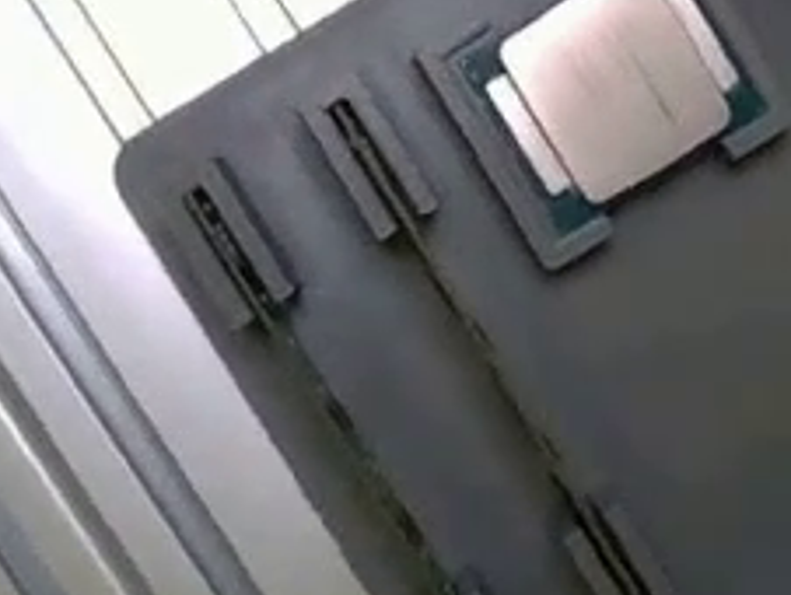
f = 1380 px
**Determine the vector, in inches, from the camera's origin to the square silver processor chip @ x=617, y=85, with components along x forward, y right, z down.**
(11.8, 2.3, -1.7)

